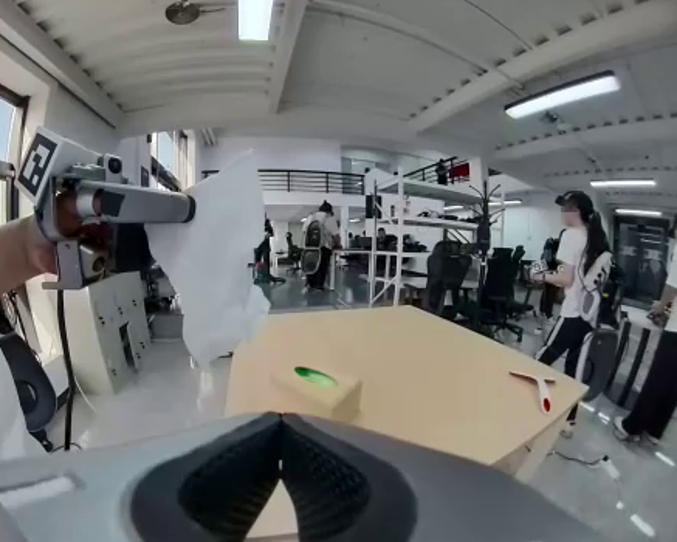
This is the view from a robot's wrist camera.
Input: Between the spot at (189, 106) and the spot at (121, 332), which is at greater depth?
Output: the spot at (189, 106)
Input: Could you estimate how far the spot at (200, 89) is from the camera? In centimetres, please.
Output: 194cm
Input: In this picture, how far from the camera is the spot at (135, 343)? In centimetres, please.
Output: 157cm
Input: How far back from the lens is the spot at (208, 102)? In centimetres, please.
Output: 214cm
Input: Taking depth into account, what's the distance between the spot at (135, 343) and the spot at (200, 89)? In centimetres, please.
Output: 276cm
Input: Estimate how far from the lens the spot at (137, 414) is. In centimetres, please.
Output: 103cm
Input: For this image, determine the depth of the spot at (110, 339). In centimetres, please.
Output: 121cm
